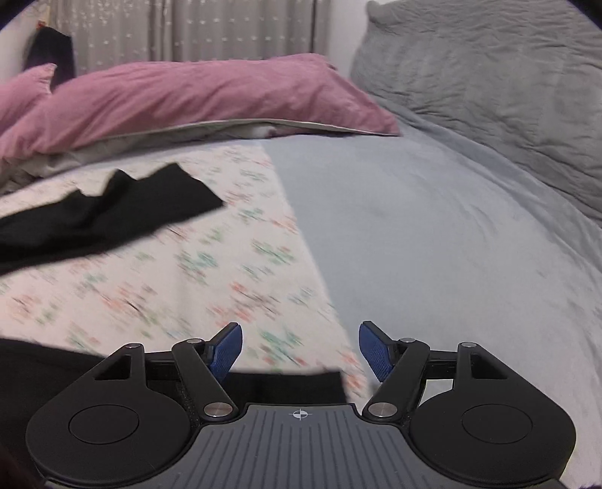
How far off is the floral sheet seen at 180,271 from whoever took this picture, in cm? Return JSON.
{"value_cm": 25.9}
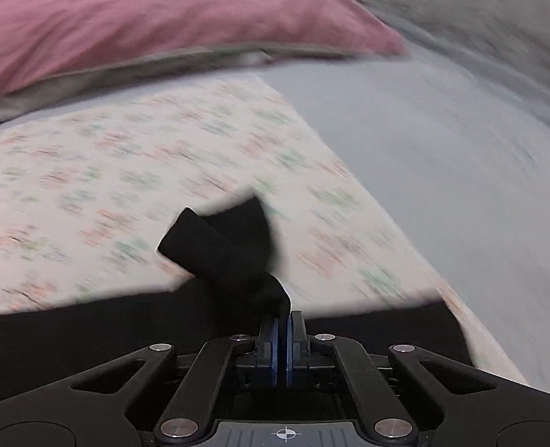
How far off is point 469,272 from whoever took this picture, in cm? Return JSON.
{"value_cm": 27.6}
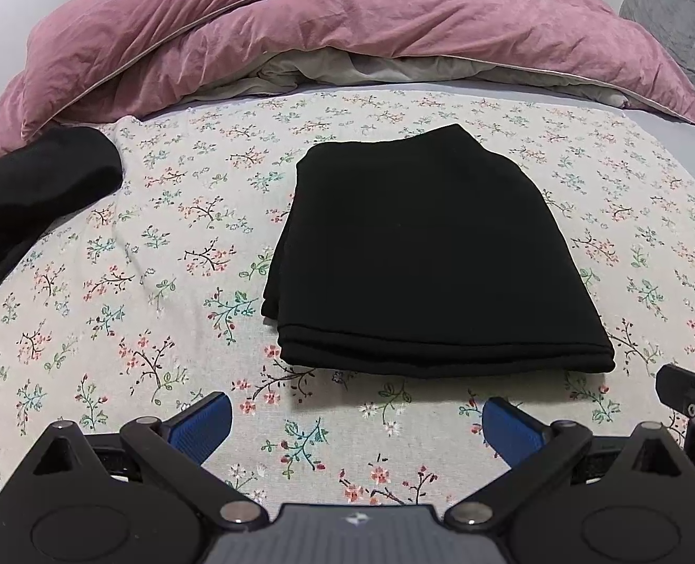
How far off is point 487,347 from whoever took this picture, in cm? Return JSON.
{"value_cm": 22.6}
